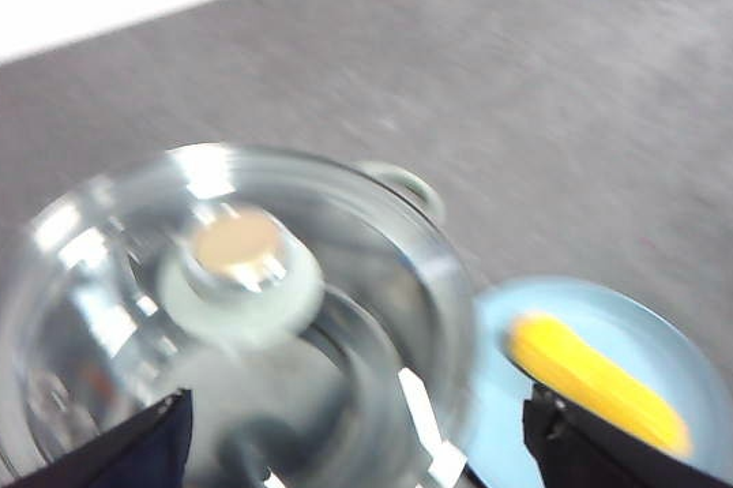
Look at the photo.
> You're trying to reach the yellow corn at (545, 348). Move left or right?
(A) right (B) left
(A)
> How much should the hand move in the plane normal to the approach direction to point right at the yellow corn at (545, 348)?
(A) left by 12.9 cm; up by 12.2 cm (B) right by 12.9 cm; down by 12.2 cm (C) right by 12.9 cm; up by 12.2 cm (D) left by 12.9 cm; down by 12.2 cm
(B)
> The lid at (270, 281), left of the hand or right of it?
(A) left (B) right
(A)
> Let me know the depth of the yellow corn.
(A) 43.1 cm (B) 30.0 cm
(A)
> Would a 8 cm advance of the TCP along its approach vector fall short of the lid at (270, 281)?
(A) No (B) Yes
(B)
